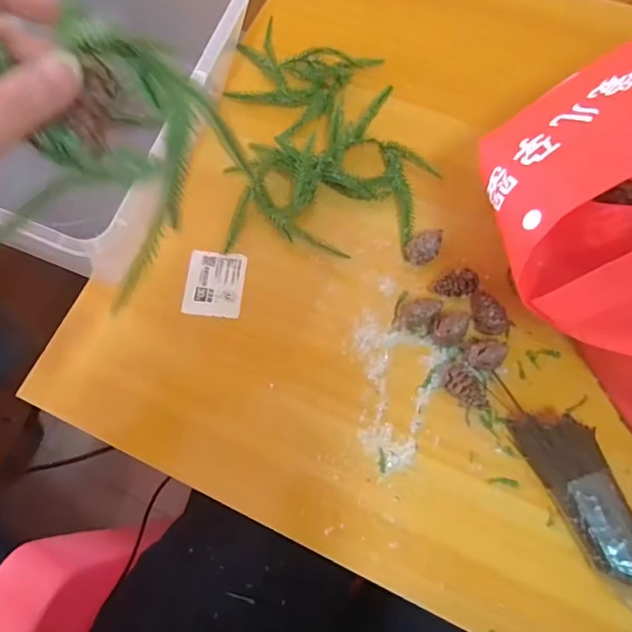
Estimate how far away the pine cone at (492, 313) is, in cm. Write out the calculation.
Edges: (484, 290), (484, 336)
Real size ~ 3.5 cm
Size in the image = 336 - 290 = 46 px
Focal length ~ 510 px
Depth = focal length * real size / size in the image = 510 * 3.5 / 46 = 38.8 cm
